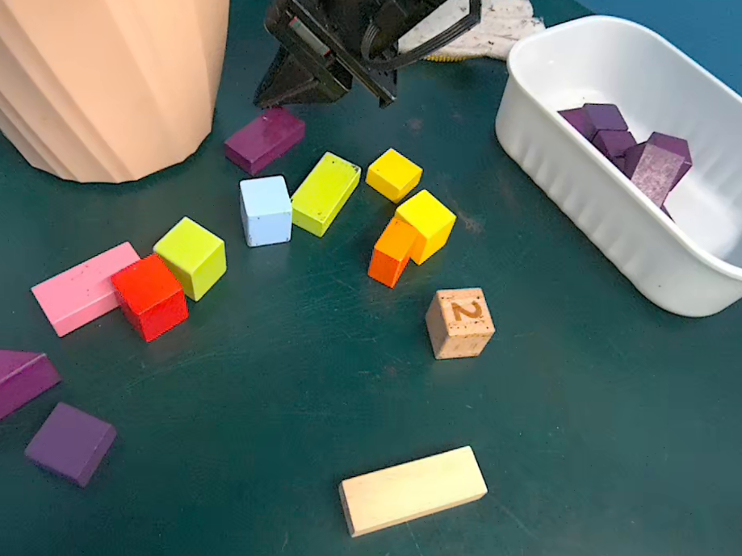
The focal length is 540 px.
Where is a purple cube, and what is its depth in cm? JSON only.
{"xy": [70, 442], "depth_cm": 26.7}
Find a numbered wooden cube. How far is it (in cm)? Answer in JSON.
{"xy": [459, 323], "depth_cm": 31.9}
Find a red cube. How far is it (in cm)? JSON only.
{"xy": [150, 294], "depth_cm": 29.7}
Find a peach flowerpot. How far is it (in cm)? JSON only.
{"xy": [85, 32], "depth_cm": 27.1}
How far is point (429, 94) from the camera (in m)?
0.468
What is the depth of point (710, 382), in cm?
35.7
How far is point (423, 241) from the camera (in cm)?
35.1
